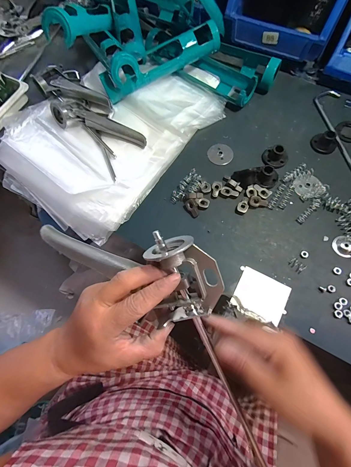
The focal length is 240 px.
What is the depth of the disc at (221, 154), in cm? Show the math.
Edges: (206, 154), (233, 154)
Real span ≈ 5.0 cm
Span in the image = 233 - 206 = 27 px
Distance = focal length · real span / span in the image = 240 · 5.0 / 27 = 44.4 cm
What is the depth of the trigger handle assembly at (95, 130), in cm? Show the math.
Edges: (49, 107), (115, 175)
Real span ≈ 17.8 cm
Span in the image = √((115 - 49)² + (175 - 107)²) = 95 px
Distance = focal length · real span / span in the image = 240 · 17.8 / 95 = 45.0 cm
